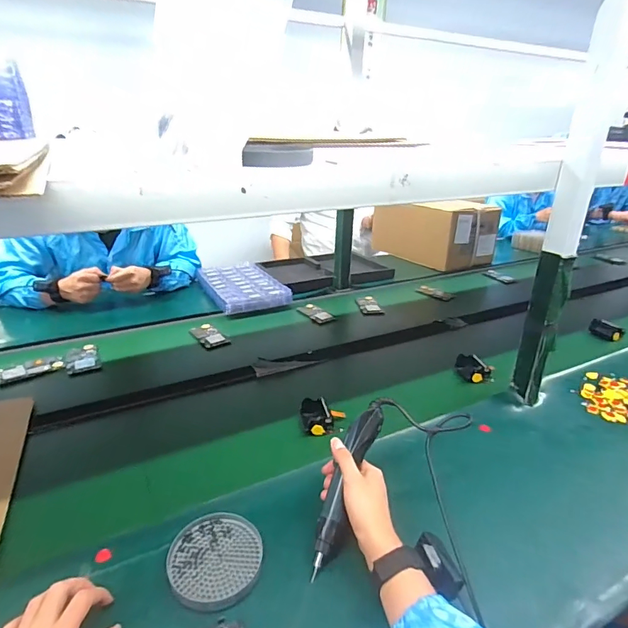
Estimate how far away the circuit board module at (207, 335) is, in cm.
110.1
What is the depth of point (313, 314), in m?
1.240
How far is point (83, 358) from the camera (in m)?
0.986
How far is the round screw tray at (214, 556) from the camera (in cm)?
54.1
